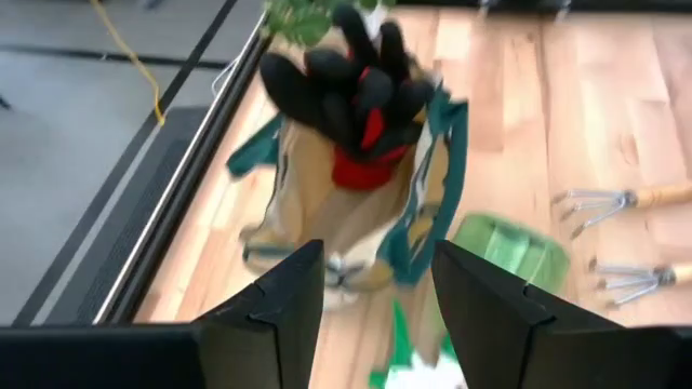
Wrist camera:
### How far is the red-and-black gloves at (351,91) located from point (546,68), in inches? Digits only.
13.5

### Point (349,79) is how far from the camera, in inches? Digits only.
9.4

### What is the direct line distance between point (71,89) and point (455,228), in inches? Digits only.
90.4

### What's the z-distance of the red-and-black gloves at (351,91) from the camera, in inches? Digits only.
9.6

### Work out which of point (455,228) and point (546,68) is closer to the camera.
point (455,228)

